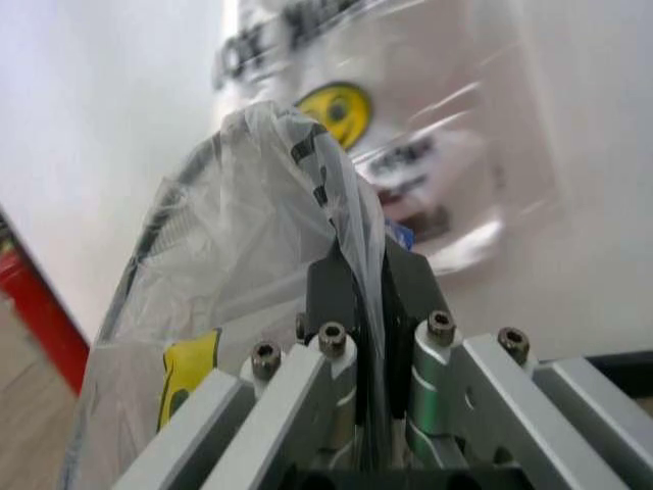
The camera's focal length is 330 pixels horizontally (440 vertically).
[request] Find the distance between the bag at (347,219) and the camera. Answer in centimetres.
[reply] ~11.8 cm
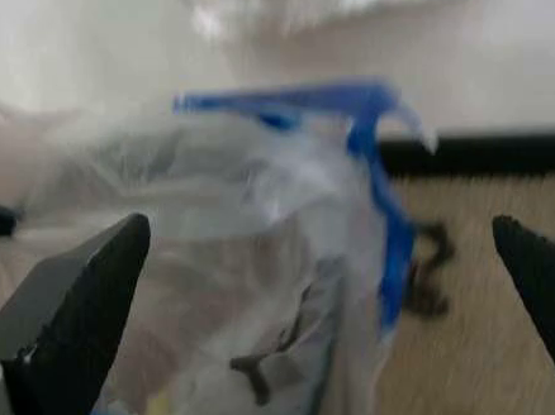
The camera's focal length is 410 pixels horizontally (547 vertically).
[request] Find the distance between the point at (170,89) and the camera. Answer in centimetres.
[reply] ~62.3 cm
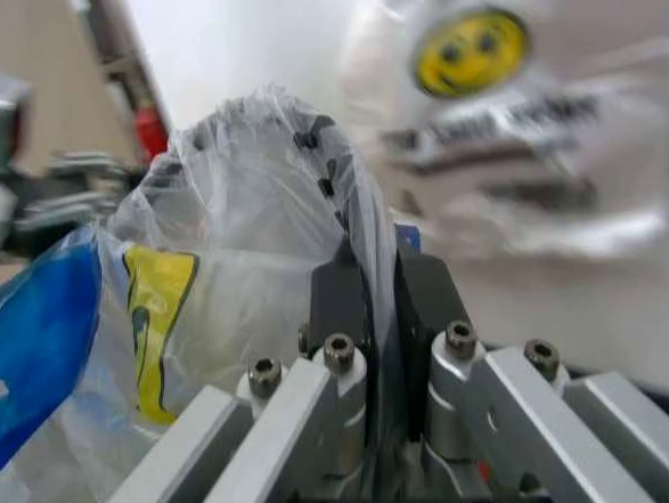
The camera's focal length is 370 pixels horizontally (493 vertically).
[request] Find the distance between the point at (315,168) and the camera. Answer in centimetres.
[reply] ~13.4 cm
